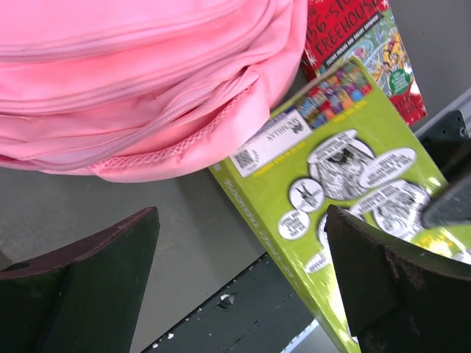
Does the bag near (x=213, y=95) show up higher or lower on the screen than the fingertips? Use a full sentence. In the image, the bag near (x=213, y=95) appears higher than the fingertips.
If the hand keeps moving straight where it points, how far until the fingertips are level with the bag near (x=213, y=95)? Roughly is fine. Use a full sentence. Projected onto the approach axis, the distance from the fingertips to the bag near (x=213, y=95) comes to 9 cm.
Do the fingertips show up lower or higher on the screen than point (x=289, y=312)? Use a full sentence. In the image, the fingertips appear higher than point (x=289, y=312).
